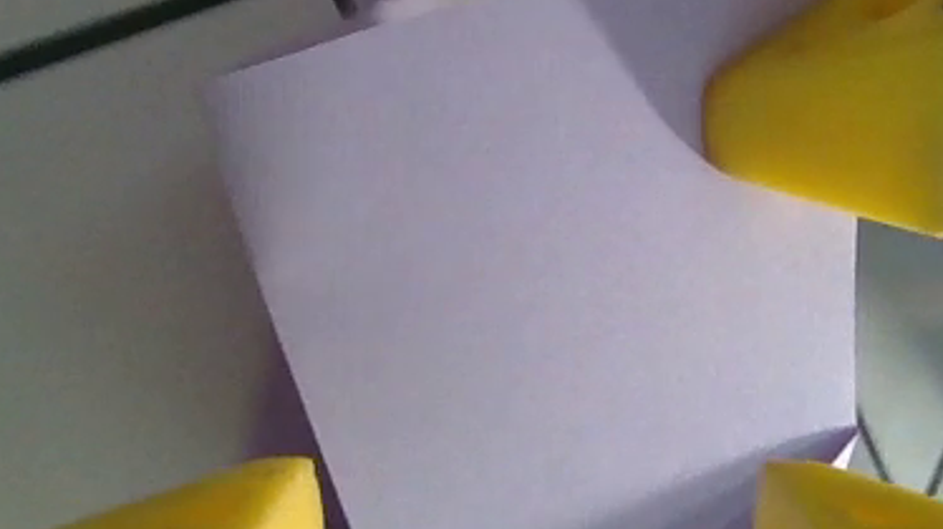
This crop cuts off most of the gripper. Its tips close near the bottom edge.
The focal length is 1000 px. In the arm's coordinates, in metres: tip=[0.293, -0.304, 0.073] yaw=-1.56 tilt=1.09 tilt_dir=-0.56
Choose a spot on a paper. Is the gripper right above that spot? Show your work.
Paper: at (510, 159)
Where the gripper would land: (195, 519)
Gap right in the image ≈ 0.014 m
Gap up in the image ≈ 0.044 m
Image right, in the arm's axes = (cos(yaw), sin(yaw)) = (cos(-1.56), sin(-1.56)) = (0.011, -1.000)
Image up, in the arm's axes = (-sin(yaw), cos(yaw)) = (1.000, 0.011)
Move = gap right × image right + gap up × image up = 0.014 × (0.011, -1.000) + 0.044 × (1.000, 0.011) = (0.044, -0.014) m
New position = tip + move = (0.293, -0.304) + (0.044, -0.014) = (0.337, -0.318) m
Distance to move = √(0.044² + (-0.014)²) = 0.046 m
Lined up (within 0.02 m)? 0.046 ≥ 0.02, so no
